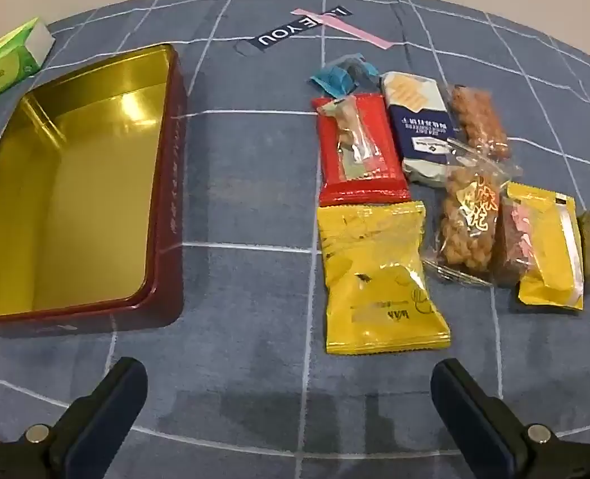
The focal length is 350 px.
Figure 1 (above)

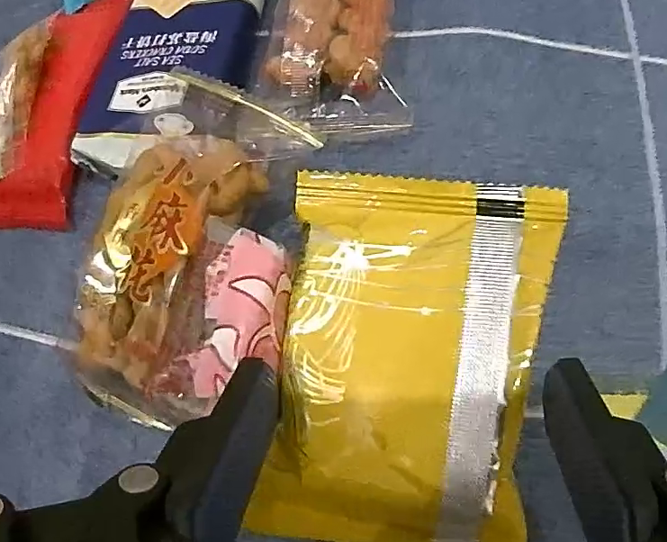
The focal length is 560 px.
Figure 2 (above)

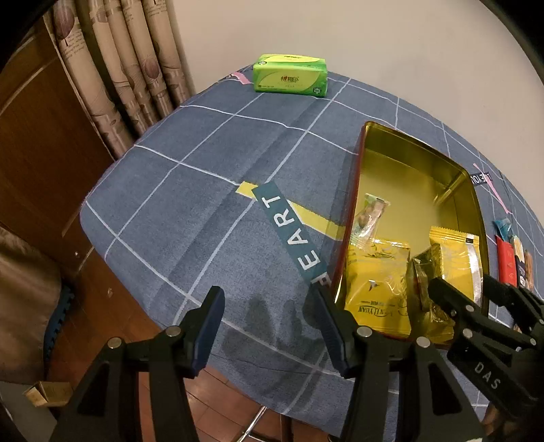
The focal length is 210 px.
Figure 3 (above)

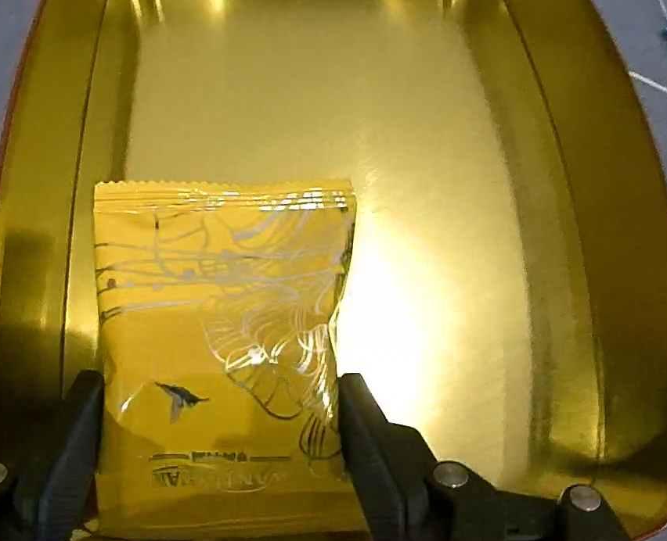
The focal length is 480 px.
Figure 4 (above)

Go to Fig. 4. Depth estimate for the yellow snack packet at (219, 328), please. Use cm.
10.0cm
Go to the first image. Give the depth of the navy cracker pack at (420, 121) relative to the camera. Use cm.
25.1cm
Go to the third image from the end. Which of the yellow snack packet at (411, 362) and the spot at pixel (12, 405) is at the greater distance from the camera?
the spot at pixel (12, 405)
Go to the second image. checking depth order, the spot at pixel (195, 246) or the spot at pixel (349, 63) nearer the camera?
the spot at pixel (195, 246)
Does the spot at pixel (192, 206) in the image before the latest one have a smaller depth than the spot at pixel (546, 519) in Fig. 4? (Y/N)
N
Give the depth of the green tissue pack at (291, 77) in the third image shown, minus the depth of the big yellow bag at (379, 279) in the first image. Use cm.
10.0cm
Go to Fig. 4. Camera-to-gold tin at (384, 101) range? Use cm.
16.3cm
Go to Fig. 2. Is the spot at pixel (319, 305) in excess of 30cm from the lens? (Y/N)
N
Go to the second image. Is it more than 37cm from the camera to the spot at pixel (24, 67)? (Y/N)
N
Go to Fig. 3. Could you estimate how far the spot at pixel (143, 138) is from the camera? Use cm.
28.3cm
